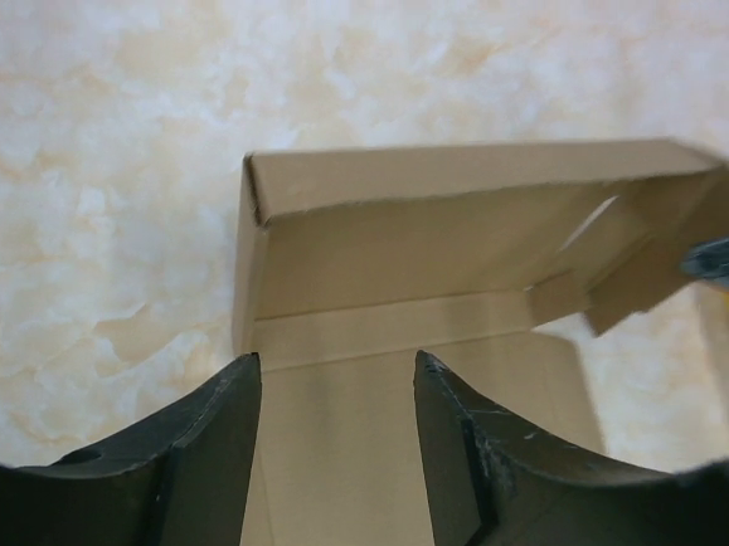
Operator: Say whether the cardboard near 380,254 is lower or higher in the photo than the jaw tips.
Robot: In the photo, the cardboard near 380,254 appears higher than the jaw tips.
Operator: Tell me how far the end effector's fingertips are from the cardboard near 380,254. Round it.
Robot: 0.11 m away.
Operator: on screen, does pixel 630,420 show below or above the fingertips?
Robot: Pixel 630,420 appears below the fingertips in the image.
